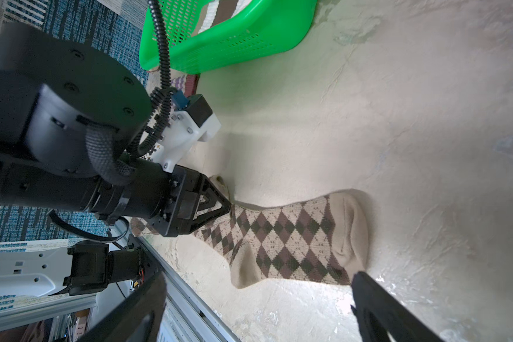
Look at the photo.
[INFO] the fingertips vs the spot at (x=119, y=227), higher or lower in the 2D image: Lower
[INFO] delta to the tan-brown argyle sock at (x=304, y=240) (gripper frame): Right: 4.9 cm, then down: 7.1 cm, then forward: 10.2 cm
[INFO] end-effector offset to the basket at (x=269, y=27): Right: 0.9 cm, then up: 12.5 cm, then forward: 19.8 cm
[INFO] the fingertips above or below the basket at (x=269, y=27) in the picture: Below
